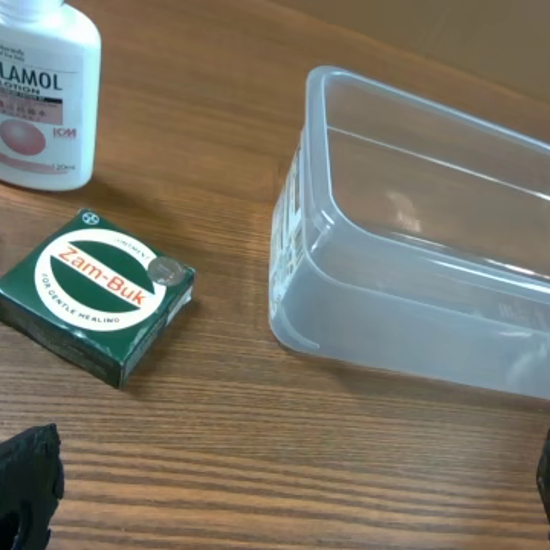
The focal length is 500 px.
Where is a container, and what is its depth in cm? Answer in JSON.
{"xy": [449, 226], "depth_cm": 36.0}
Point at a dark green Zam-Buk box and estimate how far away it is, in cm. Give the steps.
Position in the image: (93, 295)
Opposite edges: (29, 255), (160, 332)
Size in the image = sqrt((160 - 29)^2 + (332 - 255)^2) = 152 px
Real size ≈ 6.5 cm
Depth = focal length * real size / size in the image = 500 * 6.5 / 152 = 21.4 cm
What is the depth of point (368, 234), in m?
0.193
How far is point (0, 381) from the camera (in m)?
0.205
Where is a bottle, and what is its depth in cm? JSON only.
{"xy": [25, 43], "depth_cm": 20.7}
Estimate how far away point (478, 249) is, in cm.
38.2
